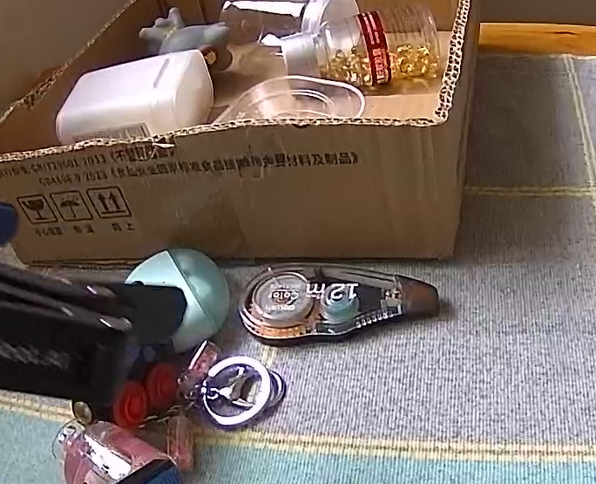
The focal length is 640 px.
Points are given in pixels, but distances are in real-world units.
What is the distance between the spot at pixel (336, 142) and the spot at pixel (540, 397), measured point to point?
About 4.9 inches, straight-line.
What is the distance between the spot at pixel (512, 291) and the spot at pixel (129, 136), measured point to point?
About 8.8 inches, straight-line.
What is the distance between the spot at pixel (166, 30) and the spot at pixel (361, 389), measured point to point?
About 11.8 inches, straight-line.
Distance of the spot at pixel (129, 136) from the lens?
Around 14.1 inches.
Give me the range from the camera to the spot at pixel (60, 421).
That's 10.6 inches.
